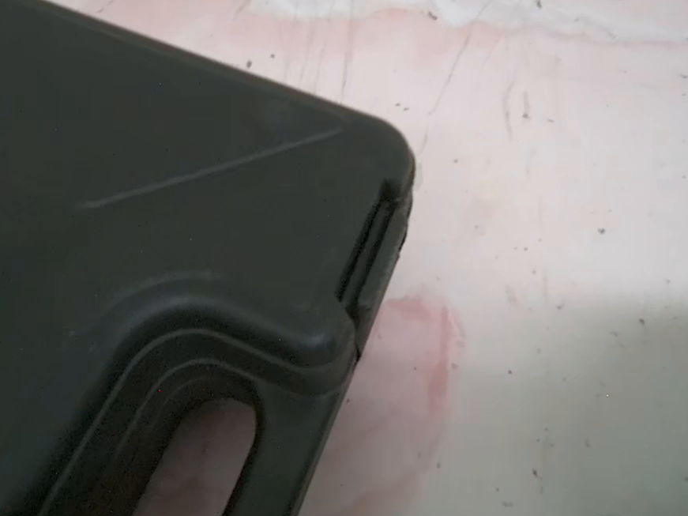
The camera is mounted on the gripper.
Where along the depth axis is pixel (x=336, y=276), counting from the camera?
(a) 0.262 m
(b) 0.121 m

b

What is the true 3D distance from pixel (x=379, y=254) to pixel (x=302, y=418)?
(a) 0.089 m
(b) 0.041 m
(c) 0.019 m
(d) 0.009 m

b

Compare the depth of pixel (x=302, y=418) and pixel (x=422, y=306). Which is farther?
(a) pixel (x=422, y=306)
(b) pixel (x=302, y=418)

a

distance pixel (x=442, y=281) and pixel (x=174, y=73)
(a) 0.232 m
(b) 0.482 m
(c) 0.111 m

c

What's the range from the camera to pixel (x=14, y=65)?
(a) 0.308 m
(b) 0.033 m
(c) 0.146 m
(d) 0.069 m

c

